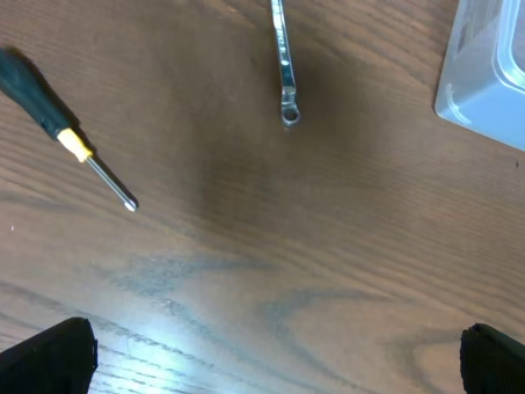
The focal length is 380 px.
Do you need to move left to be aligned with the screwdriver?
Yes.
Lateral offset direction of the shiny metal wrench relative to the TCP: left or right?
right
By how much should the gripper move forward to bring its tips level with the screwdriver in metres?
0.201
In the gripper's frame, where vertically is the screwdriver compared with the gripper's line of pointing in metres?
up 0.043
